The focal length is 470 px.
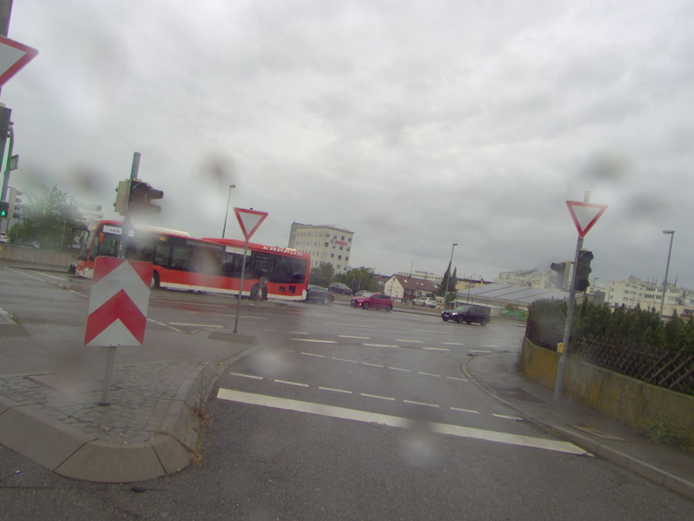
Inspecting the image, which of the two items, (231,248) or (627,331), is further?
(231,248)

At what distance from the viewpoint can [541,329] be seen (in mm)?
12402

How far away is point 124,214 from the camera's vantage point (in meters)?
8.47

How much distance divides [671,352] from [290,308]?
66.2ft

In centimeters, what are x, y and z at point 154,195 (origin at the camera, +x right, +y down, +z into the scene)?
(-339, -109, 839)

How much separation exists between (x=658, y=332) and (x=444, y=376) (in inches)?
179

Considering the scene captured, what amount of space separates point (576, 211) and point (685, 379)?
389 centimetres

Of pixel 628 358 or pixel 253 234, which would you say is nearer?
pixel 628 358

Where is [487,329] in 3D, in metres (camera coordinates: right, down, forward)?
(10.31, 4.89, 33.85)

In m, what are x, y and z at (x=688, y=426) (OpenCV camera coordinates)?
(5.07, 2.38, 6.72)

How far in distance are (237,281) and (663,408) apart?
70.9ft

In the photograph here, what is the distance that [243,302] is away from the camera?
924 inches

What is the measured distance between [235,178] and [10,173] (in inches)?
199

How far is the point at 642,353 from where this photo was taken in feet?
26.0

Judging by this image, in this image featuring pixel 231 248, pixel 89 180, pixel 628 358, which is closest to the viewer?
pixel 89 180

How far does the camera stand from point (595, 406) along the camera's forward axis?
29.4 feet

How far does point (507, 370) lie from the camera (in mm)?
13726

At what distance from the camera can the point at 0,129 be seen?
616 cm

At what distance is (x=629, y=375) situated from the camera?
869 cm

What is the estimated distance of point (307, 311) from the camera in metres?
25.3

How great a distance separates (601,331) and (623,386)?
1803 mm

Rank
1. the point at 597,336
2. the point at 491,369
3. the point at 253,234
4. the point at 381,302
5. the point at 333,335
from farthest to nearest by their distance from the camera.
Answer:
the point at 381,302
the point at 333,335
the point at 491,369
the point at 253,234
the point at 597,336
